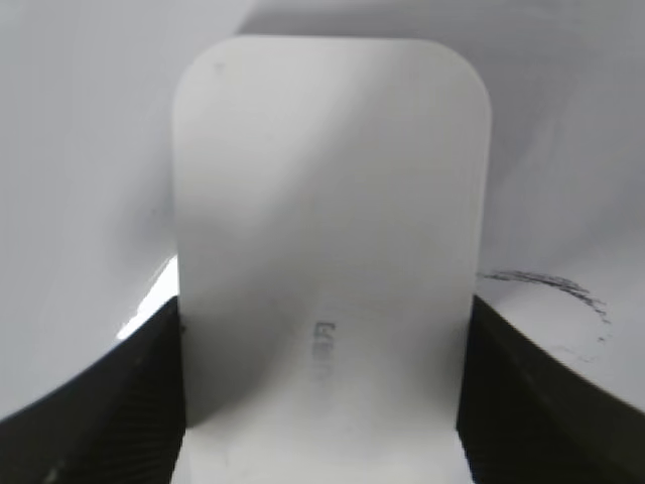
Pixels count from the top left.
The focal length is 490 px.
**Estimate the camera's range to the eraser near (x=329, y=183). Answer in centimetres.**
About 9.8 cm

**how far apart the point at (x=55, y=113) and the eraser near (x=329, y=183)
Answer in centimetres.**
About 8.9 cm

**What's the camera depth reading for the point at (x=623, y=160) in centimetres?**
About 13.6 cm

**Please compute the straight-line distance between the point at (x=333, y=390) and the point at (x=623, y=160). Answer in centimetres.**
About 10.0 cm

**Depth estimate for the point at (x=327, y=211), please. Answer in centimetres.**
About 9.9 cm

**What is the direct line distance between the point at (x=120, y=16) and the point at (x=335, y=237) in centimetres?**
About 8.5 cm

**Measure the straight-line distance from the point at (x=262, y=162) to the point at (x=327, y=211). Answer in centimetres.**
About 1.6 cm

